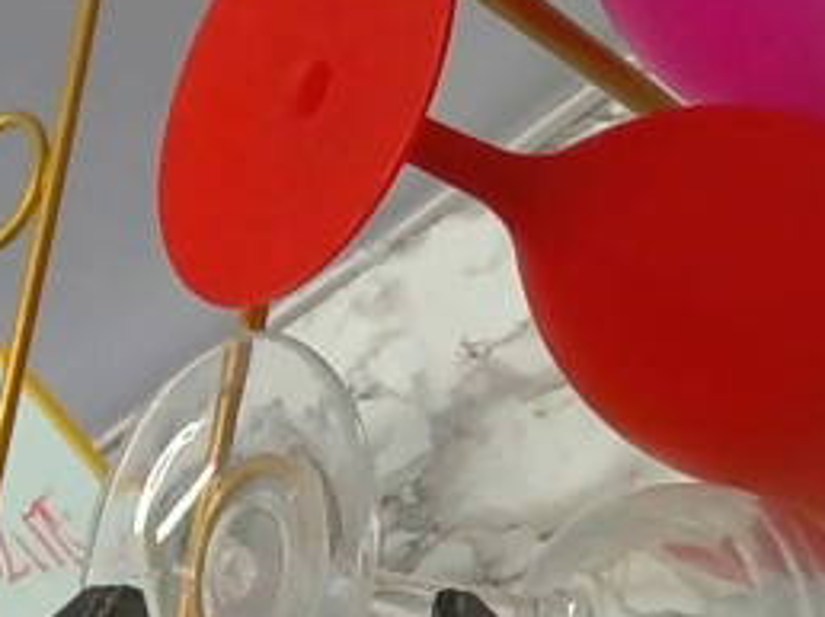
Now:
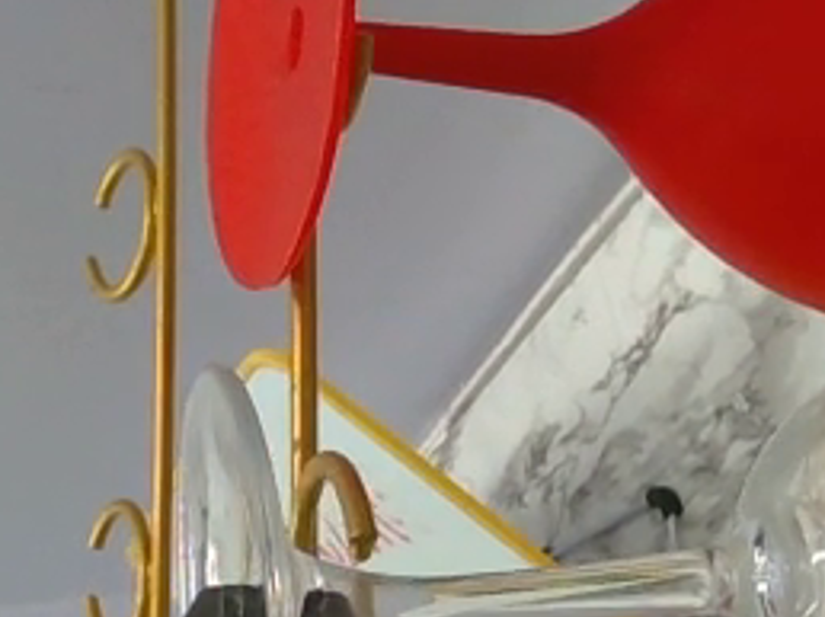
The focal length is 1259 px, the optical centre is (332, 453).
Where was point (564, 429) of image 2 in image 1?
hidden
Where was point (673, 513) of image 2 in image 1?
hidden
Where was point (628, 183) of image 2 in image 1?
[338, 269]
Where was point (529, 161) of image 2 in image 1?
hidden
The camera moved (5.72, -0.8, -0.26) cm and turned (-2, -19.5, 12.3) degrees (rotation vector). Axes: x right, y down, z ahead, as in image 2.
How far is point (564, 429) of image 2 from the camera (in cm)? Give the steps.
Match in image 1: hidden, so can't triangulate
Depth by eye ≈ 76.1 cm
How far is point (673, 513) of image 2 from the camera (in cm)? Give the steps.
Match in image 1: hidden, so can't triangulate
Depth by eye ≈ 64.7 cm
